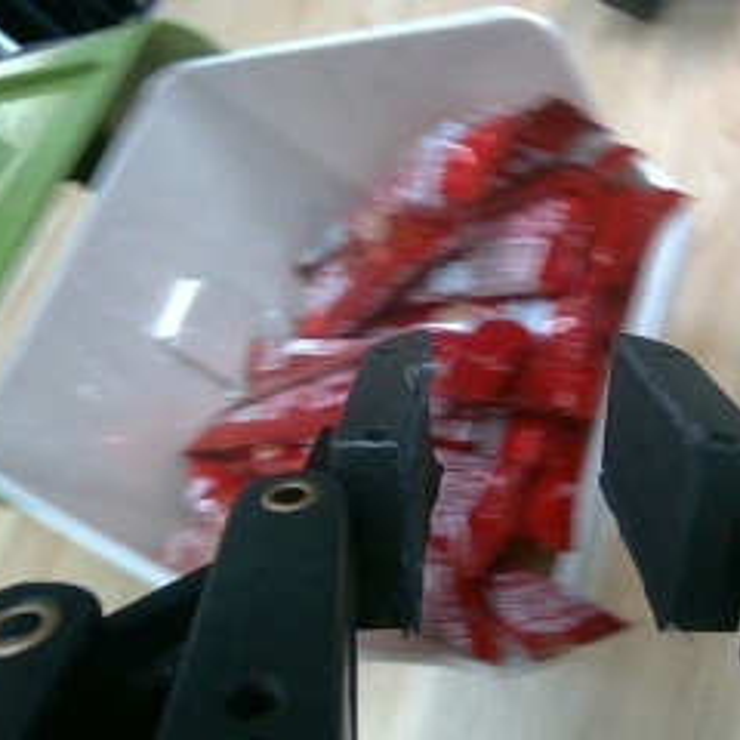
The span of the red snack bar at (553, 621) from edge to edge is 0.6 inches.
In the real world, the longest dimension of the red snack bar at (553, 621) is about 0.9 inches.
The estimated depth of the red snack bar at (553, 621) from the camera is 5.4 inches.
